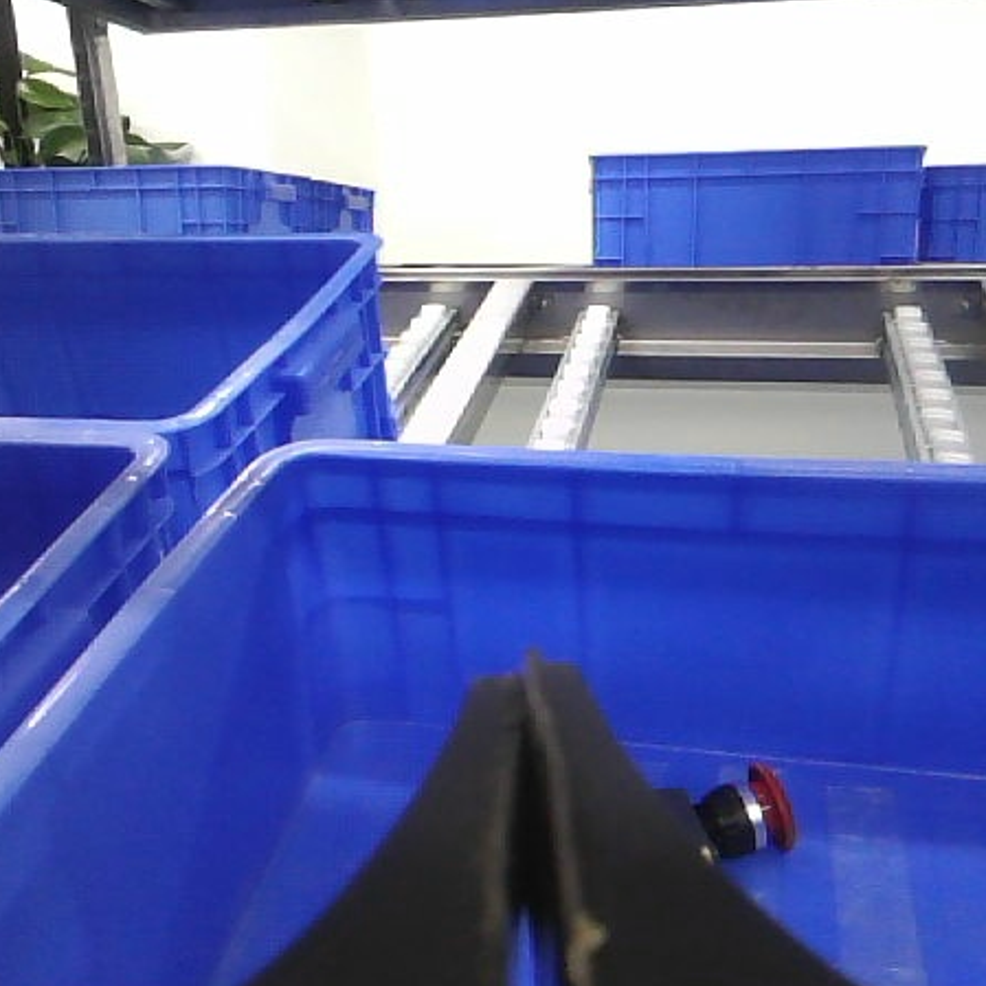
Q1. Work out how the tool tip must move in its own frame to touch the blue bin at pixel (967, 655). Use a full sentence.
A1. The fingertips will meet the blue bin at pixel (967, 655) after a gripper-frame move of 19.0 centimetres right, 16.5 centimetres down and 29.3 centimetres forward.

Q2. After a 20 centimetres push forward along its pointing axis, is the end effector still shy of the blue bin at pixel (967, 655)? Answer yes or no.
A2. Yes.

